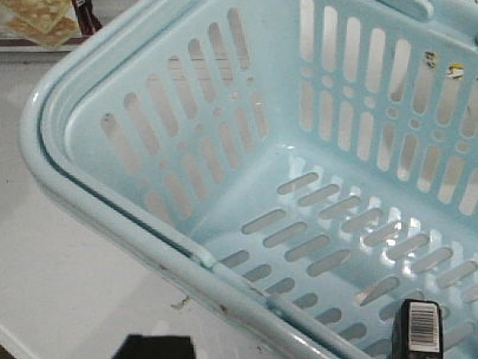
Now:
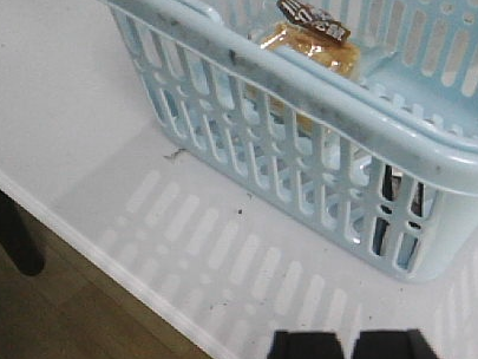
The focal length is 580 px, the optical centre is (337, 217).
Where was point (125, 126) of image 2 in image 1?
[132, 270]
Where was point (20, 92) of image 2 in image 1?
[26, 235]
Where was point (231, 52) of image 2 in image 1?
[223, 307]
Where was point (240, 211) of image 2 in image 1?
out of view
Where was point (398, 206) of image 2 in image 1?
out of view
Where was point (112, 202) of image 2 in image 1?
out of view
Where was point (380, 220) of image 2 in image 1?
out of view
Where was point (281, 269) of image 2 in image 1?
out of view
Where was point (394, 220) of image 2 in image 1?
out of view
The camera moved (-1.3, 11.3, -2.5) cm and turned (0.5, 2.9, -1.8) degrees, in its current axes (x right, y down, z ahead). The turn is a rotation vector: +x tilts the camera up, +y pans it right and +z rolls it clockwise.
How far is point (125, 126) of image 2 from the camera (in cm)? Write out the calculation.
In image 1: (132, 270)
Lens distortion: small
Corrected for the turn = (132, 270) rotated by (-0.5, -2.9, 1.8) degrees = (96, 269)
Disparity in y = 269 - 126 = 143 px
Pixels from centre = 269 - 217 = 52 px
Depth = (focal length * move down - pixels from centre * move ahead) / disparity = (580 * 11.3 - 52 * (-2.5)) / 143 = (6554 - (-130)) / 143 = 6684 / 143 = 46.7 cm
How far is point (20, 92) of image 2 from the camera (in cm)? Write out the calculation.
In image 1: (26, 235)
Lens distortion: small
Corrected for the turn = (26, 235) rotated by (-0.5, -2.9, 1.8) degrees = (-13, 230)
Disparity in y = 230 - 92 = 138 px
Pixels from centre = 230 - 217 = 13 px
Depth = (focal length * move down - pixels from centre * move ahead) / disparity = (580 * 11.3 - 13 * (-2.5)) / 138 = (6554 - (-32.5)) / 138 = 6586.5 / 138 = 47.7 cm
